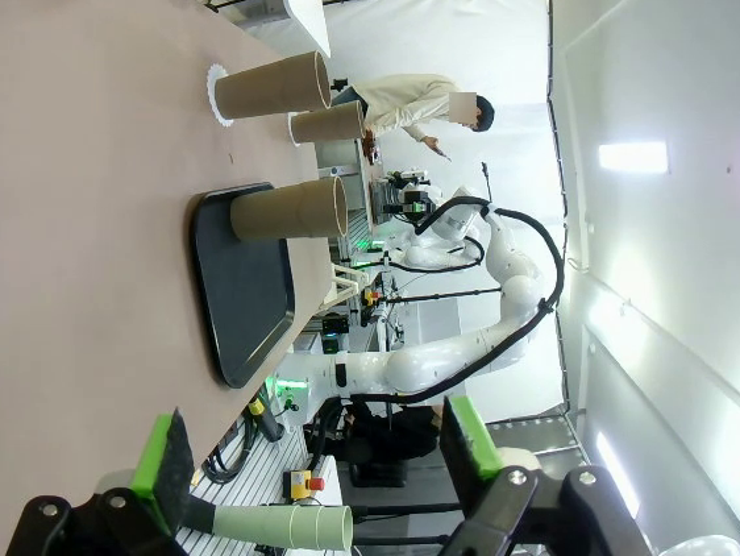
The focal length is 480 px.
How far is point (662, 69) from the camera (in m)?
2.155
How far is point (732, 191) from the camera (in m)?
1.687
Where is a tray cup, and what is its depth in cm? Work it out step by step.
Location: (289, 208)
Opposite edges: (230, 210), (346, 207)
Size in pixels = sqrt((346 - 230)^2 + (210 - 207)^2) = 116 px
True size ≈ 16.7 cm
Depth = focal length * true size / size in pixels = 480 * 16.7 / 116 = 69.1 cm
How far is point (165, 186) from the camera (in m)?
0.520
